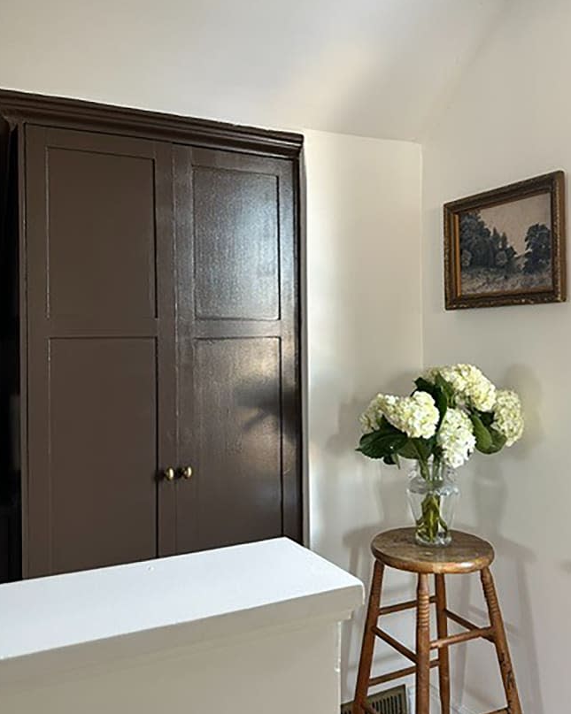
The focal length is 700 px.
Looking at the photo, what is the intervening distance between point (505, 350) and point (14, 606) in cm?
172

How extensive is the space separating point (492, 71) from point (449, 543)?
1420mm

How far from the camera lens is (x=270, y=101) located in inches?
83.0

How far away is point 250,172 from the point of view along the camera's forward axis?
2.08 m

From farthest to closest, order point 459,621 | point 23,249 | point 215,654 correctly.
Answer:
point 459,621
point 23,249
point 215,654

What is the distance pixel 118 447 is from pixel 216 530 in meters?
0.39

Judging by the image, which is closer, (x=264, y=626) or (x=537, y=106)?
(x=264, y=626)

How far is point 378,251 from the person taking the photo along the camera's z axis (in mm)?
2365

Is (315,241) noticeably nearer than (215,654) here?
No

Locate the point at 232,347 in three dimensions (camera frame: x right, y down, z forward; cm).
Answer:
(-15, -3, 204)

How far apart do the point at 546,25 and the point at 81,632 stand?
1963mm

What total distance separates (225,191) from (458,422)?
3.04ft

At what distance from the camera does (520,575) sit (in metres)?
2.04

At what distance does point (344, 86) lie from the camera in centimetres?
214

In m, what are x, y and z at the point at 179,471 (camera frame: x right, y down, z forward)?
(-0.29, 0.32, 1.94)

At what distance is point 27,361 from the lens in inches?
68.2

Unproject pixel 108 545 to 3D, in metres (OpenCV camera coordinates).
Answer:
(-0.47, 0.50, 1.84)

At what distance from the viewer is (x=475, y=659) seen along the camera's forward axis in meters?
2.24

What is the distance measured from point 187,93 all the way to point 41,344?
2.67ft

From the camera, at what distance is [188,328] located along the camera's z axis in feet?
6.42

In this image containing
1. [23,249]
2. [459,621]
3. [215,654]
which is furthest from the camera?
[459,621]

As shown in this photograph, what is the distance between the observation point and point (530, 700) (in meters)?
2.00

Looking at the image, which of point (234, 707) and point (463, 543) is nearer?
point (234, 707)
